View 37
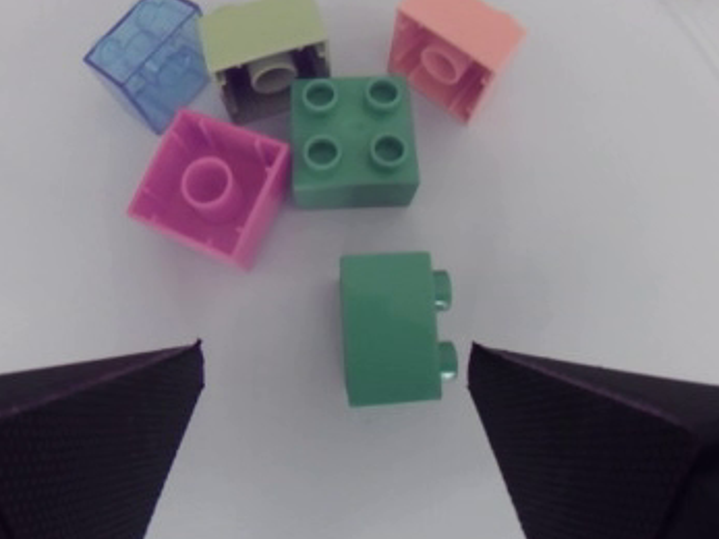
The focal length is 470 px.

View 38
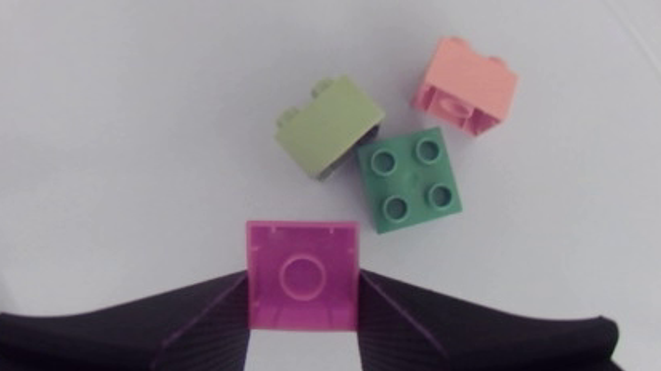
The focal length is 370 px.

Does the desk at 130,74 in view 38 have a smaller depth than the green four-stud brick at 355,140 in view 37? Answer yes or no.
No.

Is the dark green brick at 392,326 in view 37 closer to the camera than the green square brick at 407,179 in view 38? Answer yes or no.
Yes.

